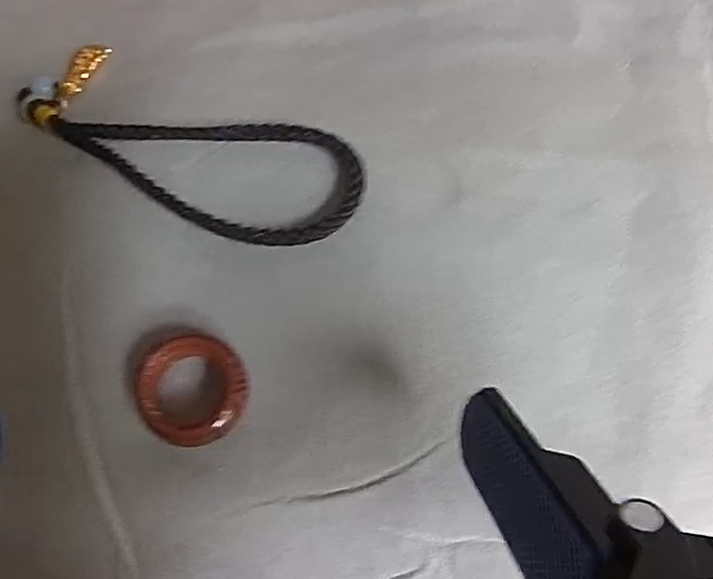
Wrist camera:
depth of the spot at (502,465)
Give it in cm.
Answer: It's 10.3 centimeters away.
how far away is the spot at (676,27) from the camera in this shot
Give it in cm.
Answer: It's roughly 17.2 centimeters from the lens.
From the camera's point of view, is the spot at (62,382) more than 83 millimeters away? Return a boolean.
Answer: true
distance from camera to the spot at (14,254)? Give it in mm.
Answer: Maybe 169 millimeters.
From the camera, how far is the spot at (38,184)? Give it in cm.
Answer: The depth is 17.8 centimeters.
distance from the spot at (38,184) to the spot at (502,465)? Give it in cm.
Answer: roughly 16.9 centimeters
